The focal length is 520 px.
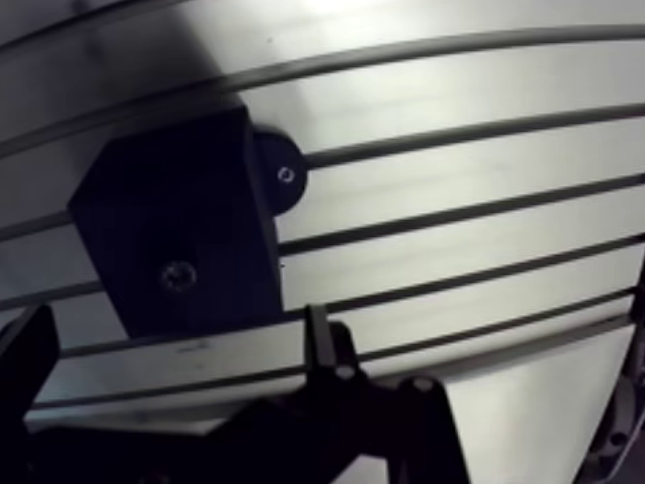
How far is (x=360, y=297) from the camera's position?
32.6cm

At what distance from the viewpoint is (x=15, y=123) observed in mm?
229

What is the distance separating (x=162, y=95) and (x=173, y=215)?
79mm

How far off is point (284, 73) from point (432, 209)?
114mm

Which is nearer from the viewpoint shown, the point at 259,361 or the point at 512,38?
the point at 512,38

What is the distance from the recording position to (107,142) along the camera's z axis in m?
0.24

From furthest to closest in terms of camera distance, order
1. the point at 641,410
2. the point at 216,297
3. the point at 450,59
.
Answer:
the point at 641,410, the point at 450,59, the point at 216,297

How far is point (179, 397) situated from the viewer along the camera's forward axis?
35.5 centimetres

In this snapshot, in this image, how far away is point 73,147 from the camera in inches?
9.58

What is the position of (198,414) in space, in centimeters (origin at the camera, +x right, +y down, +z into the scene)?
(-9.2, 13.0, 36.6)

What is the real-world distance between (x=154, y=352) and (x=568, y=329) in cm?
30.9

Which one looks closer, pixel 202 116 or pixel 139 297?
pixel 139 297

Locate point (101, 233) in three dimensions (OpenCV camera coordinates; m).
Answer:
(-0.088, -0.004, 0.194)

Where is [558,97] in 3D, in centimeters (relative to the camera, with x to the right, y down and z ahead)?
(13.4, -8.1, 26.2)

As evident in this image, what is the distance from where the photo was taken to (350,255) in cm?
30.2

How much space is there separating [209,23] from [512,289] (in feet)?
0.82

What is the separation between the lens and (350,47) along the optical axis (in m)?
0.24

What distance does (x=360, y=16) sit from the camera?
228 mm

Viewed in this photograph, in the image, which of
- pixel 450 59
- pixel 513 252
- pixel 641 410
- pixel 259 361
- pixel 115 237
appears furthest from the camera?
pixel 641 410

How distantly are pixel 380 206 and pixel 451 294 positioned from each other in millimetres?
86

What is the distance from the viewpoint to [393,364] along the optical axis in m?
0.36

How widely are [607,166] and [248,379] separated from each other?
0.28 meters
